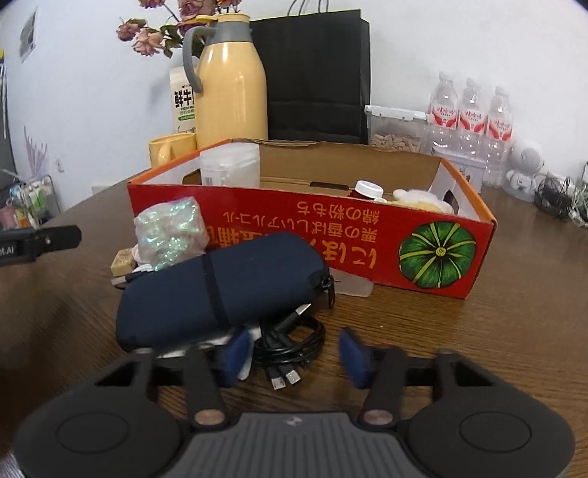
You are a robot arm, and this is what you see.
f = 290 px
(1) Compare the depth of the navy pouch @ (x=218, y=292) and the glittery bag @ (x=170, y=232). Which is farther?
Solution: The glittery bag
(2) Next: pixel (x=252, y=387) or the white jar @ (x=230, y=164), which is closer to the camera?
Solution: Pixel (x=252, y=387)
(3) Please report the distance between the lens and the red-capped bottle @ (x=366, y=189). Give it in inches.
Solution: 11.3in
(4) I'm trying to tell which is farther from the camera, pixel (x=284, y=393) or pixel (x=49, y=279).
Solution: Pixel (x=49, y=279)
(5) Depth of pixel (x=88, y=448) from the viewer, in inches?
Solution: 1.3in
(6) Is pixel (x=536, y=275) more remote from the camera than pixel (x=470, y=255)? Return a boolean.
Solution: True
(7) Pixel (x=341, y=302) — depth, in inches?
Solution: 8.1in
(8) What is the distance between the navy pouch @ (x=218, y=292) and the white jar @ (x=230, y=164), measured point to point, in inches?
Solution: 6.0in
